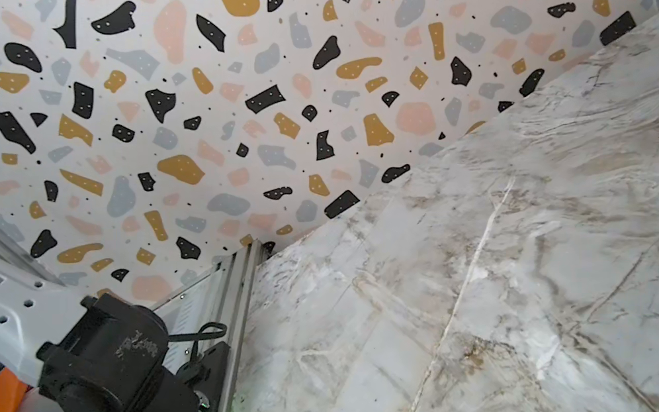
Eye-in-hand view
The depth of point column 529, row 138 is 20 in.
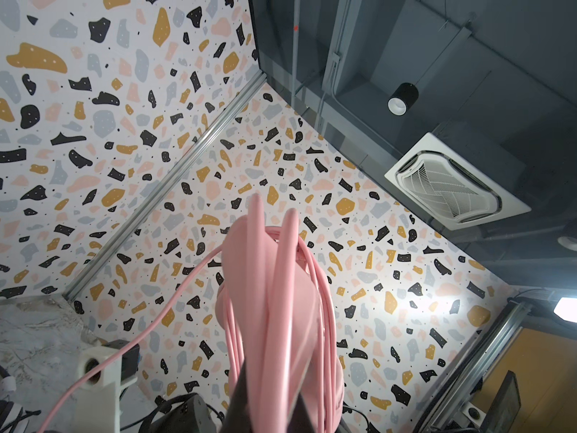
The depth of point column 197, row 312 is 29 in.
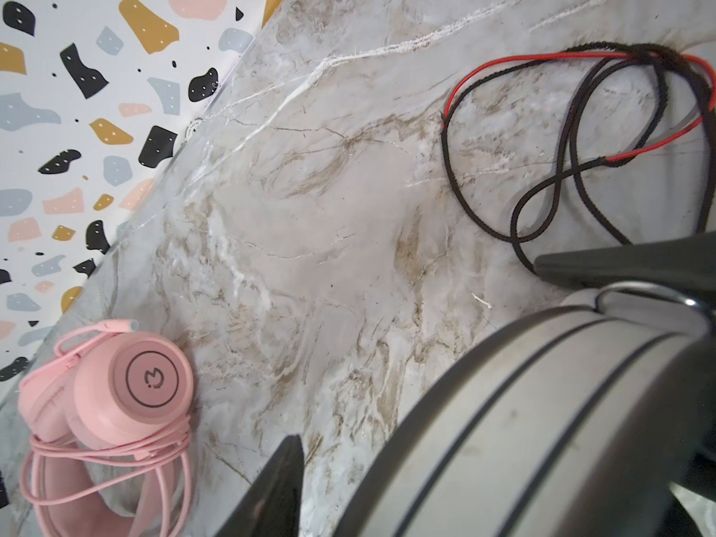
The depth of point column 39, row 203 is 15 in.
